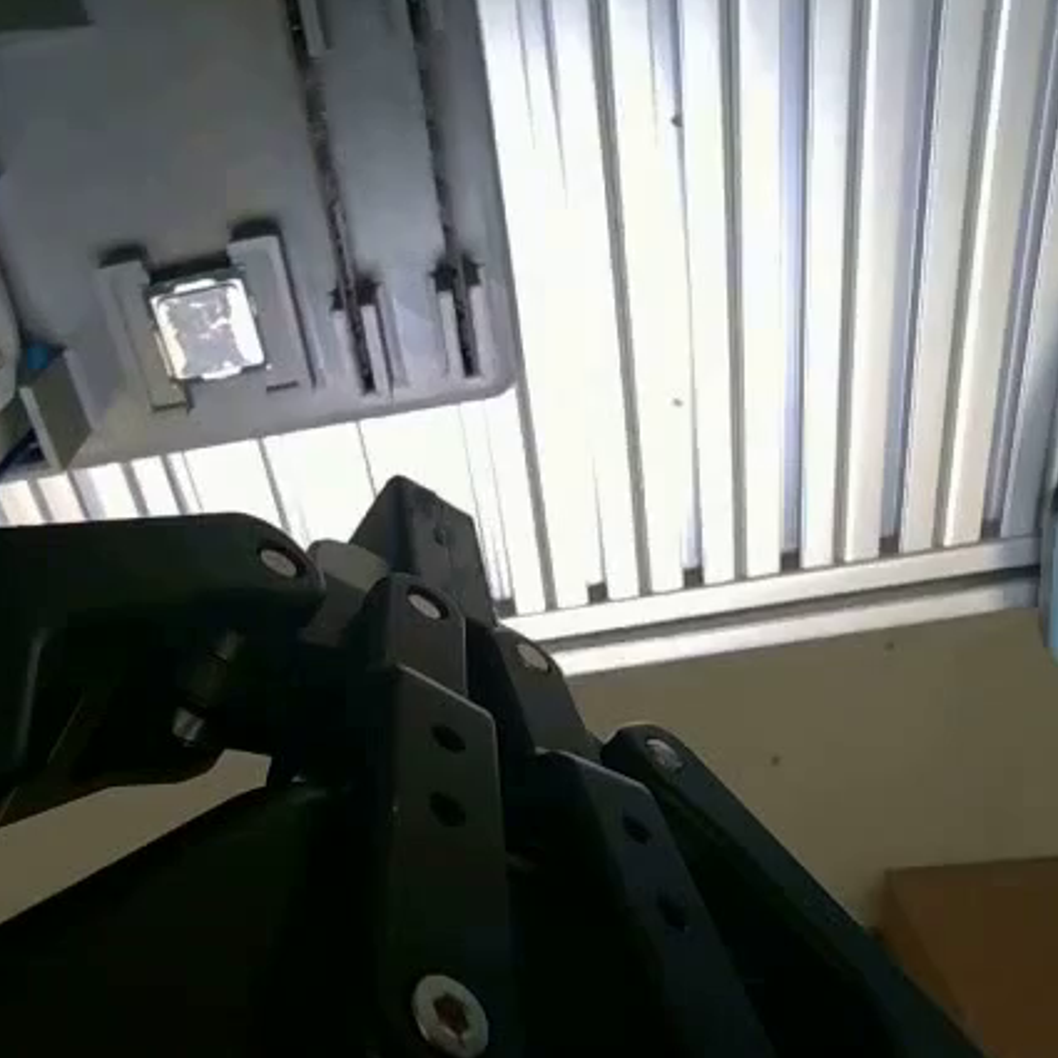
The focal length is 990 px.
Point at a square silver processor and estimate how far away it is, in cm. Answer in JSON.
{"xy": [205, 319], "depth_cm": 33.7}
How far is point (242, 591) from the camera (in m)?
0.103
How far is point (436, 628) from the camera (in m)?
0.115
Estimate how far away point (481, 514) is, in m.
0.397
